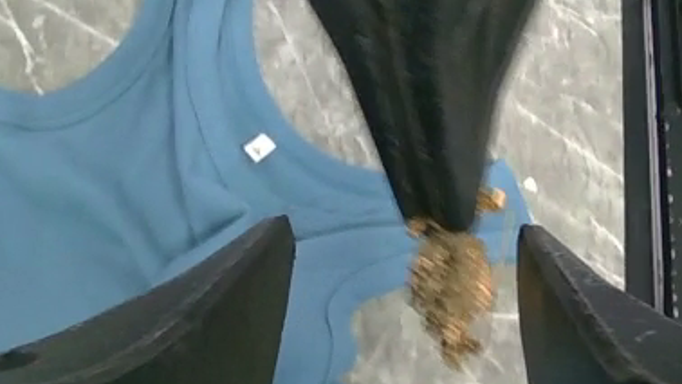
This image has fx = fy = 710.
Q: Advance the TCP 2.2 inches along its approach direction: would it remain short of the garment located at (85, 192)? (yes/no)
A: Yes.
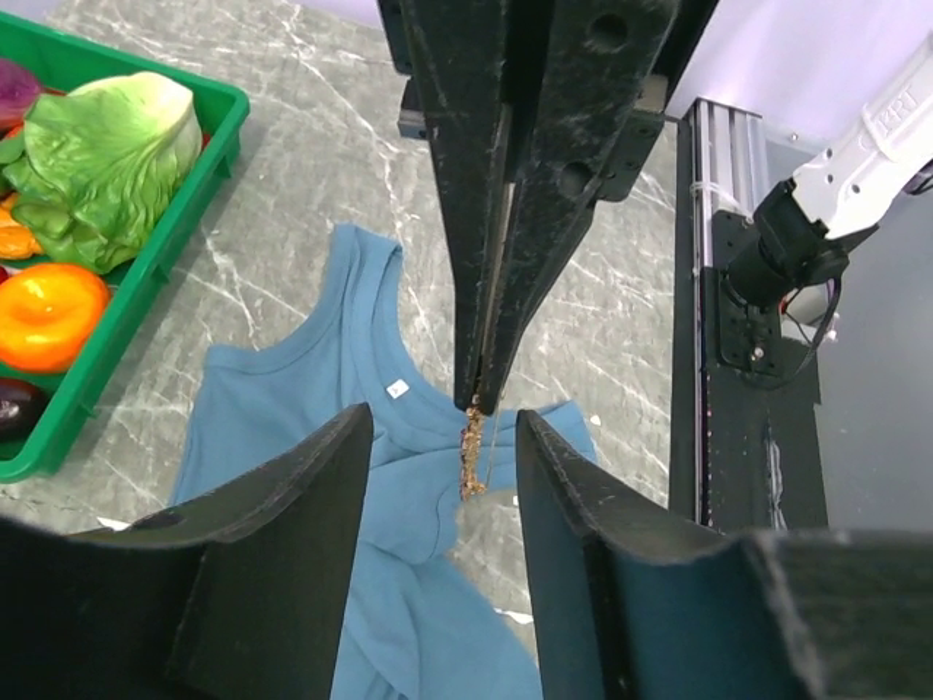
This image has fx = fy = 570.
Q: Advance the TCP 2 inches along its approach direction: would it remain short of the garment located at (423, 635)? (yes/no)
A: No.
